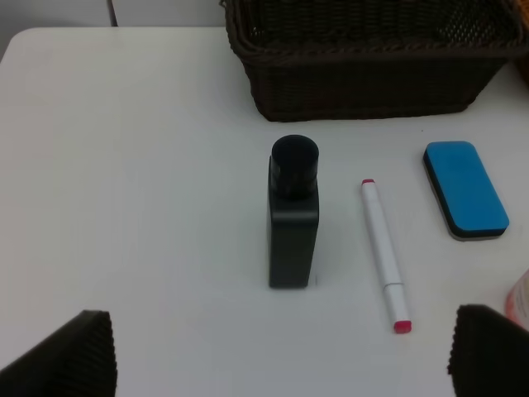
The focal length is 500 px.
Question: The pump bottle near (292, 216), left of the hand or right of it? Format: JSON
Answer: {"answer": "right"}

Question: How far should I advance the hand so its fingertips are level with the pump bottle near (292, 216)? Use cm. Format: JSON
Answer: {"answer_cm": 21.3}

